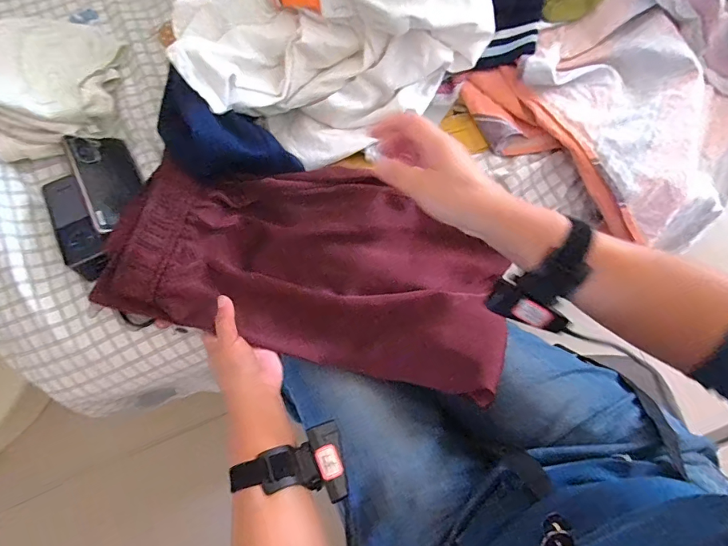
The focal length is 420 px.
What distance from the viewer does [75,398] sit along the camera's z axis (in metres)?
0.537

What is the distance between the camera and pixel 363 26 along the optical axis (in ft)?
1.635

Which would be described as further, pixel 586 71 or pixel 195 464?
pixel 195 464

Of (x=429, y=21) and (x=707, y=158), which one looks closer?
(x=429, y=21)

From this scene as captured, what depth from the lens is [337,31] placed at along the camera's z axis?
0.499 meters

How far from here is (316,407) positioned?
1.731 ft

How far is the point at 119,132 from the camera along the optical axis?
0.573m

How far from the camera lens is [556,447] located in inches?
17.85

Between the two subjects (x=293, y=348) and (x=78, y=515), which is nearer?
(x=293, y=348)

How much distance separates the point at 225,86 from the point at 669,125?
1.719ft

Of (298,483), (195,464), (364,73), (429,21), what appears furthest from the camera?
(195,464)

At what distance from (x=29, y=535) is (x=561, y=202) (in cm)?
137.6

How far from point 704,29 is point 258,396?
0.679 m

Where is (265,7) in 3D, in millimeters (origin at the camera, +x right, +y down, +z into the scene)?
(-116, -311, 493)

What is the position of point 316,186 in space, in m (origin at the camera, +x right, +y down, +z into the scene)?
(-0.058, -0.106, 0.517)

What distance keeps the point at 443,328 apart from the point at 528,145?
27.8 cm

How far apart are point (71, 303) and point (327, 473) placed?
0.370 m

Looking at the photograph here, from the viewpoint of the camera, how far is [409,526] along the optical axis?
460mm

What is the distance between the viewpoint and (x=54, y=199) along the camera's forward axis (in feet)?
1.688

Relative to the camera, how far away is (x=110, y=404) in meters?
0.608

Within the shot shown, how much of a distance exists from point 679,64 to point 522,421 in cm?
46.8

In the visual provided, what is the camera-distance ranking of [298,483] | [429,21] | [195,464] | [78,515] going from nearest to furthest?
[298,483]
[429,21]
[78,515]
[195,464]

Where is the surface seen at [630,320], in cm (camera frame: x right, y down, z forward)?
(20.8, 3.7, 32.8)
